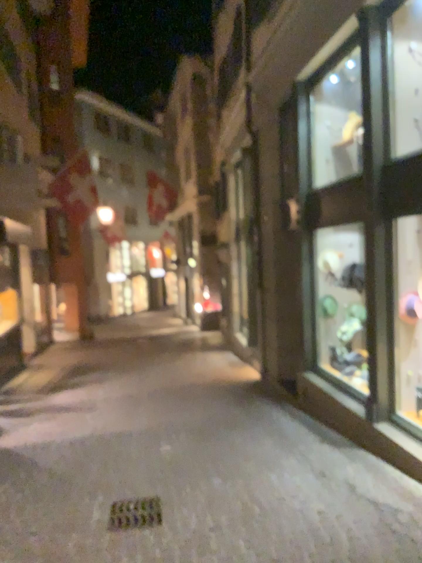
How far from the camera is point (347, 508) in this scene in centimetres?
335

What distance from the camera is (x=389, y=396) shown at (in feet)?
14.8

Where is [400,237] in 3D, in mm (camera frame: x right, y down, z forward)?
(1720, -342, 4328)

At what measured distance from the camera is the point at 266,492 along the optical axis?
3.68 m

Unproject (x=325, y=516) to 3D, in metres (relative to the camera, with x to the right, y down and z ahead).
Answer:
(0.78, 1.64, 3.24)

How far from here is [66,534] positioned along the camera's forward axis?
324 cm

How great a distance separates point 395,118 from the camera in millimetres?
4406

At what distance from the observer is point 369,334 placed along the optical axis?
4.59 metres

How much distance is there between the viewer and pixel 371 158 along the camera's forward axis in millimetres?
4387

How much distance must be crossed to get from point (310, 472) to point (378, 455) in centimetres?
74

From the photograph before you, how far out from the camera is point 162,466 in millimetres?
4355

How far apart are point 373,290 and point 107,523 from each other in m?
2.99

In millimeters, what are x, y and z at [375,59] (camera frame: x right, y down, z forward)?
(1523, -1983, 4391)

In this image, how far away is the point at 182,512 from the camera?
345cm
